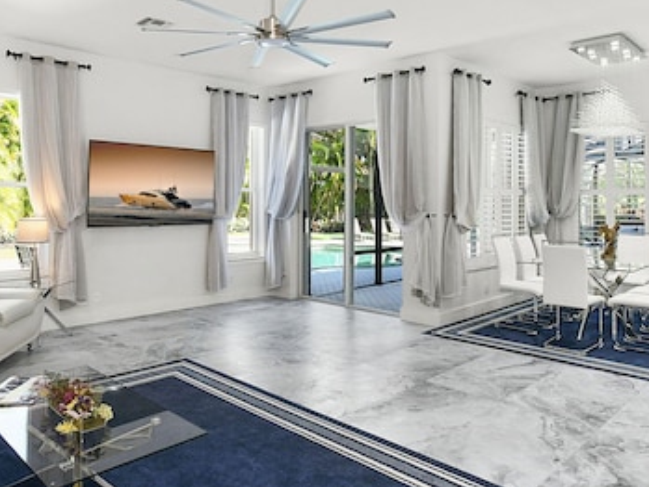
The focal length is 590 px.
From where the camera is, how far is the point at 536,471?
118 inches

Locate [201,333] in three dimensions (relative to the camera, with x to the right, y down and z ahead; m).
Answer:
(-1.17, 0.84, 5.58)

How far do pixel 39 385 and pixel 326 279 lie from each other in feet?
19.6

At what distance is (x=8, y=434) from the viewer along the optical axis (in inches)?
88.6

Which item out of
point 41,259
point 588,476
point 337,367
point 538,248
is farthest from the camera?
point 538,248

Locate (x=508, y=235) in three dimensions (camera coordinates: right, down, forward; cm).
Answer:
(219, -12, 730)

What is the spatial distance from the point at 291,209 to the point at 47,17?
359 cm

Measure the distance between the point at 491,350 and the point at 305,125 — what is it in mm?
3524

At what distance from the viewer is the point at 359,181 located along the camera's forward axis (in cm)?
728

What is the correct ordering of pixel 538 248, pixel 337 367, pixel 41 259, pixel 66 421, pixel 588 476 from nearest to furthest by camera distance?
pixel 66 421 → pixel 588 476 → pixel 337 367 → pixel 41 259 → pixel 538 248

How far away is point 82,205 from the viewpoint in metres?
5.64

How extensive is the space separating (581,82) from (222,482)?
6.64 meters

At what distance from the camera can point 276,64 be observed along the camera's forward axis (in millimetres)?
6243

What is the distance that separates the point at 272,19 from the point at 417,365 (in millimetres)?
2789

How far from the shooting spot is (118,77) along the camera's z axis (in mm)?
5946

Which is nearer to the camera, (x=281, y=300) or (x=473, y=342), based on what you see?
(x=473, y=342)

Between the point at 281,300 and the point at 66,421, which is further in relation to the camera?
the point at 281,300

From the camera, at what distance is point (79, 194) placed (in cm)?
557

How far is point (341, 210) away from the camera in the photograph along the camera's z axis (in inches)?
290

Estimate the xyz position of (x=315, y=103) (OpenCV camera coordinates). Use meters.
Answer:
(-0.13, -1.75, 7.23)

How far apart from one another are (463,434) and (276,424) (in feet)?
3.41

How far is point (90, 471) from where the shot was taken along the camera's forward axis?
1.99 meters
